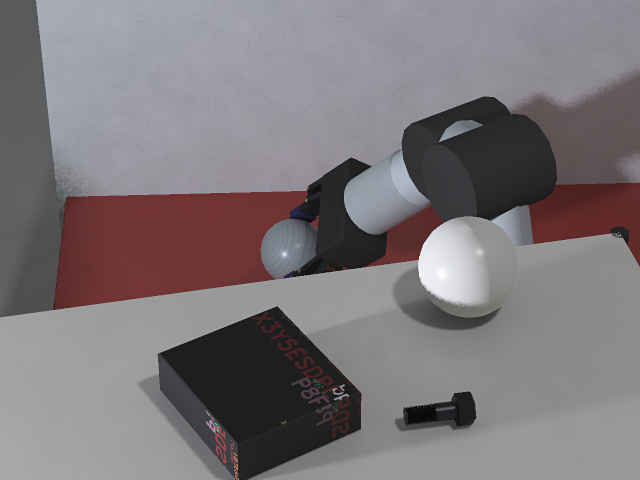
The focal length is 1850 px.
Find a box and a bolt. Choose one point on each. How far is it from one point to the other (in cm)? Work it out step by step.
Box: pixel (259, 393), depth ≈ 95.7 cm
Bolt: pixel (444, 411), depth ≈ 97.0 cm
Gap in the image plane ≈ 9.7 cm
Depth gap = 97.0 - 95.7 = 1.3 cm
Distance = sqrt(gap in the image plane^2 + depth gap^2) = sqrt(9.7^2 + 1.3^2) = 9.8 cm
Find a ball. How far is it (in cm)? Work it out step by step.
Position in the image: (288, 247)
Edge pixels: (264, 265), (312, 226)
Apparent size = sqrt((312 - 264)^2 + (265 - 226)^2) = 62 px
True size ≈ 6.3 cm
Distance = focal length * true size / apparent size = 1850 * 6.3 / 62 = 188.0 cm
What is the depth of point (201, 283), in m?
2.050
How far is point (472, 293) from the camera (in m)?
1.014
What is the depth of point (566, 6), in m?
2.050
